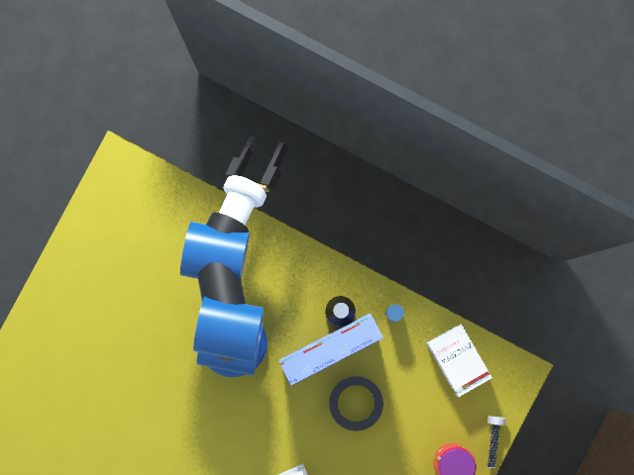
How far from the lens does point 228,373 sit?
3.326m

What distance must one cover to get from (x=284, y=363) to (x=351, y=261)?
14.61 inches

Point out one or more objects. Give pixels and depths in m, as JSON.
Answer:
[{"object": "box", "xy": [330, 348], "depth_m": 3.084}, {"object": "cylinder", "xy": [394, 313], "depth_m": 3.288}]

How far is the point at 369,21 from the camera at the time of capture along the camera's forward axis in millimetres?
4267

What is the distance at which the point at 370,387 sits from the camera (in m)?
3.335

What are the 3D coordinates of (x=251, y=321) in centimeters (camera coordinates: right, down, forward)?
(-12.2, 15.6, 302.6)

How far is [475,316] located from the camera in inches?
166.23

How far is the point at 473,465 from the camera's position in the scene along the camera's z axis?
3213 mm

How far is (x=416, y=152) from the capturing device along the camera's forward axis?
3.608 meters

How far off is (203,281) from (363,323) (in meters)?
0.312

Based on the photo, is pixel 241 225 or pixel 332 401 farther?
pixel 332 401

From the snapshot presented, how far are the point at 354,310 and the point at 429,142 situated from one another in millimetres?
397

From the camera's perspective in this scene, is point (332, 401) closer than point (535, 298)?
Yes

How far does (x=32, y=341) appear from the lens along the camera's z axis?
11.039 ft

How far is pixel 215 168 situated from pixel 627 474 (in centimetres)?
133.9

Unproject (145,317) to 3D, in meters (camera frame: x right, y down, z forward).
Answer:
(-0.356, 0.165, 3.367)

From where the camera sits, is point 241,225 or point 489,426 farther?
point 489,426

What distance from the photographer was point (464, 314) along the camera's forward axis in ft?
13.854
